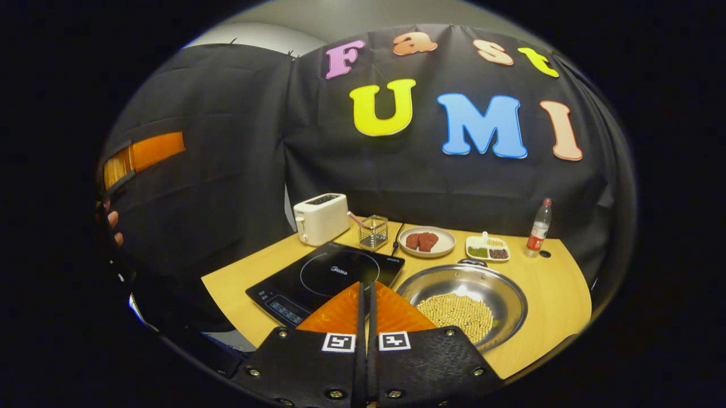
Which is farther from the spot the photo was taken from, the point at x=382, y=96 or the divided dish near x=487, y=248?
the point at x=382, y=96
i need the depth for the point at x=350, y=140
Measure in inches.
roughly 33.4 in
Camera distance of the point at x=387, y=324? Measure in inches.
roughly 3.1 in
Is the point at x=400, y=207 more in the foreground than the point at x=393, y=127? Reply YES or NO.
NO
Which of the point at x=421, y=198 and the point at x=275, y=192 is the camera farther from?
the point at x=275, y=192
